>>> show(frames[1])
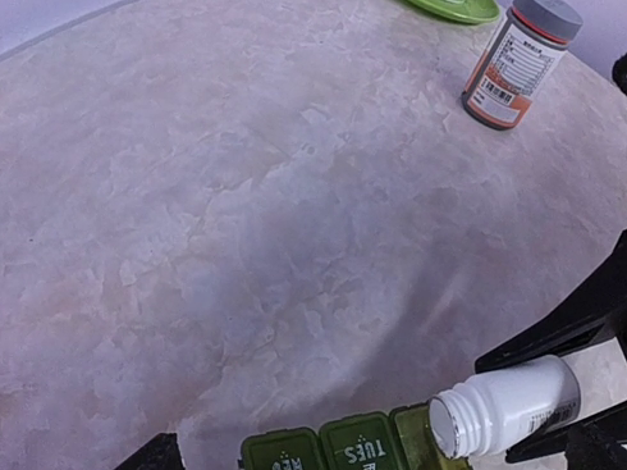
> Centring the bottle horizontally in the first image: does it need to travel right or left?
left
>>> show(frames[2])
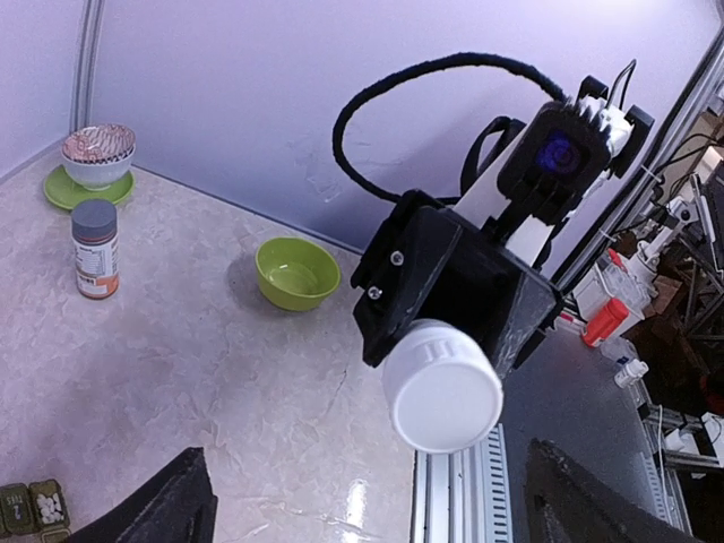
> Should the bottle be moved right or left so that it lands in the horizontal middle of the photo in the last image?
right
